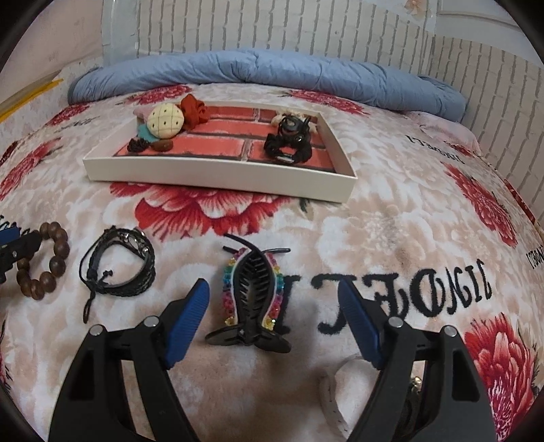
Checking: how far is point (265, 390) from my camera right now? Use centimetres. Roughly 9.0 cm
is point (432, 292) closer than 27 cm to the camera Yep
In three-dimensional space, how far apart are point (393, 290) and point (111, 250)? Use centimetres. Roughly 24.4 cm
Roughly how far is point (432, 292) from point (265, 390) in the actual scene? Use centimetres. Roughly 16.1 cm
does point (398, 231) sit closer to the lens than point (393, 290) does Nope
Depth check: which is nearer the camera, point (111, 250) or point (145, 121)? Point (111, 250)
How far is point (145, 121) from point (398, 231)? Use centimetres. Roughly 39.4 cm
